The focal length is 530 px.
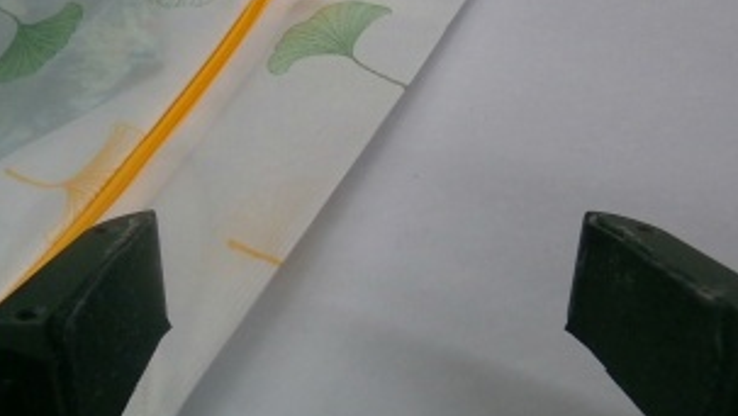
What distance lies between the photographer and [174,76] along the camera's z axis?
22.1cm

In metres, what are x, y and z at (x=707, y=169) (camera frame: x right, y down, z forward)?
(0.095, -0.011, 0.154)

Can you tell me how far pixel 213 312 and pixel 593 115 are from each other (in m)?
0.13

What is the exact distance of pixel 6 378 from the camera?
0.06m

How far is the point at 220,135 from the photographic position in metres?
0.20

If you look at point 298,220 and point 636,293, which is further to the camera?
point 298,220

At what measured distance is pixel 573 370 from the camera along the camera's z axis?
12.8 cm

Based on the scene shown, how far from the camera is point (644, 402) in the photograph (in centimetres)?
8.0

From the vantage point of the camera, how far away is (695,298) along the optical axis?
0.233 feet

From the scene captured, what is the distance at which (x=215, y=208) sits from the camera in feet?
0.58

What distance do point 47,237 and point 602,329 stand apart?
181mm

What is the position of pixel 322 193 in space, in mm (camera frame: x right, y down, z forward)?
(-15, -5, 173)

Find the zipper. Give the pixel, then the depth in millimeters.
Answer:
[174,115], 206 millimeters

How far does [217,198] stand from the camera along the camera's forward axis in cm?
17.9

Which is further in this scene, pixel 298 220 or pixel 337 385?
pixel 298 220

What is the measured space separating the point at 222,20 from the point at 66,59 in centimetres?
7.5

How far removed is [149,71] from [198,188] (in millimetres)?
76

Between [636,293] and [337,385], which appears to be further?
[337,385]
